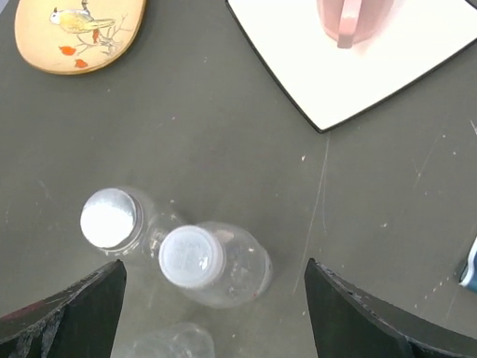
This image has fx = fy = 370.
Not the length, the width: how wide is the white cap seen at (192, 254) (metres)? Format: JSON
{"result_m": 0.033}
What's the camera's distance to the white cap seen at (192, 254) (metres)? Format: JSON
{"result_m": 0.185}
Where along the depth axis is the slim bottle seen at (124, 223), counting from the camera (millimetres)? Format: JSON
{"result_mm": 302}
